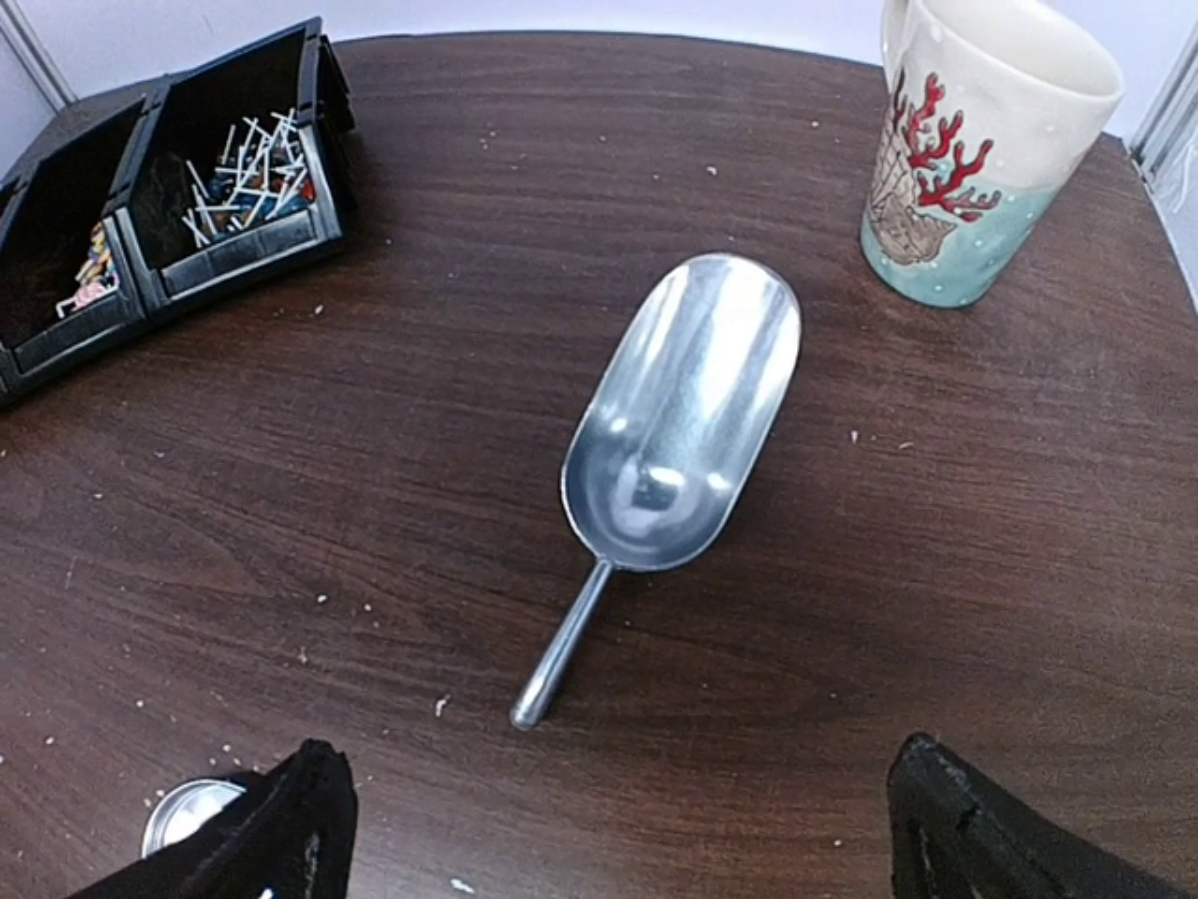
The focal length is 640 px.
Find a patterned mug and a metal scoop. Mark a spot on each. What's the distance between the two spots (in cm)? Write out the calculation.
Patterned mug: at (1004, 92), depth ≈ 16.5 cm
Metal scoop: at (671, 431), depth ≈ 22.1 cm
Difference in the image plane ≈ 16.3 cm
Depth difference = 22.1 − 16.5 = 5.6 cm
Distance = √(difference in the image plane² + depth difference²) = √(16.3² + 5.6²) = 17.2 cm
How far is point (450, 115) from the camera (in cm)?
36.9
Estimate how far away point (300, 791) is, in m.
0.078
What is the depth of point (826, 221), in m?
0.308
